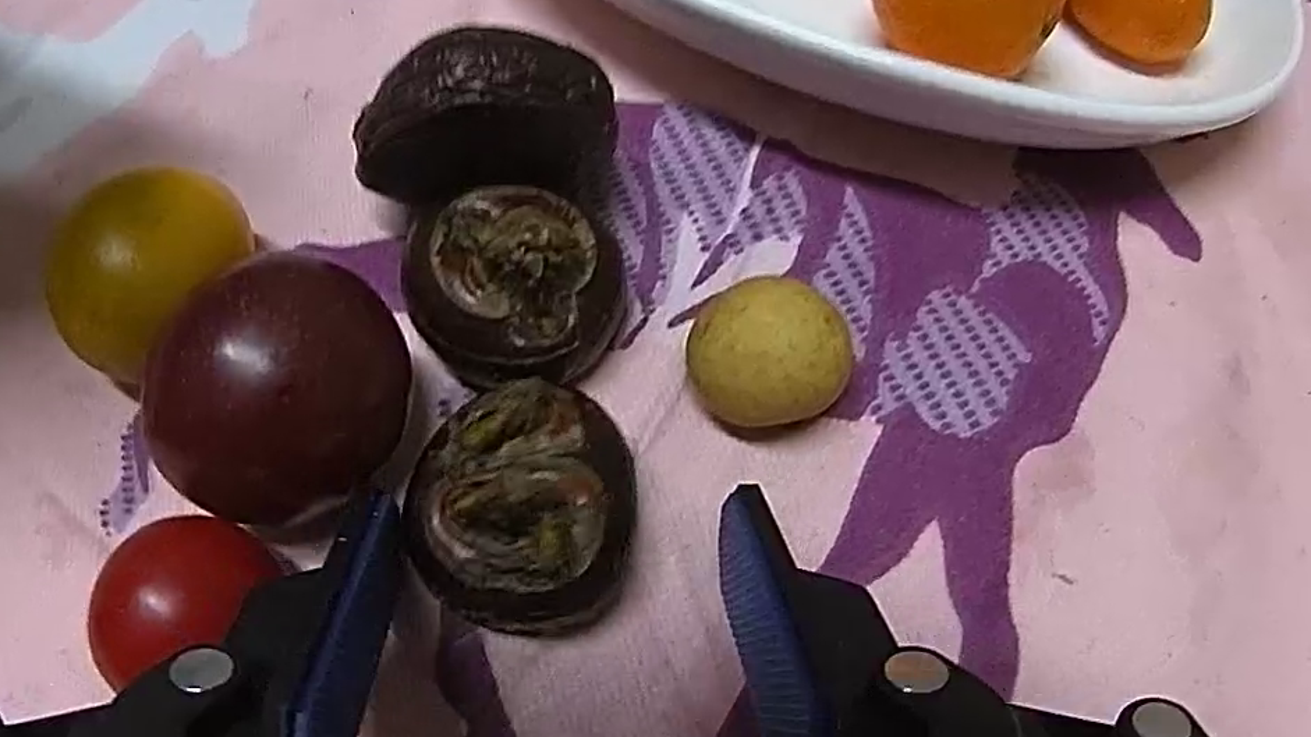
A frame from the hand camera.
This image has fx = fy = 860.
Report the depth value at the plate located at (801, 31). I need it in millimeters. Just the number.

139

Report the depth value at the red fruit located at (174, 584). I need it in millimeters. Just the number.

100

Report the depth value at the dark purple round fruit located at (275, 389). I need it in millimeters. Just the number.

110

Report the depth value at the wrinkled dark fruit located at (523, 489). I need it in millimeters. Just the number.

115

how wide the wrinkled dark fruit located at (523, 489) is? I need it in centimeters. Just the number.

3.2

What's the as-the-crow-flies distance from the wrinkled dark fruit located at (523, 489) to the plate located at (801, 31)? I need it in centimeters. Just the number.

8.9

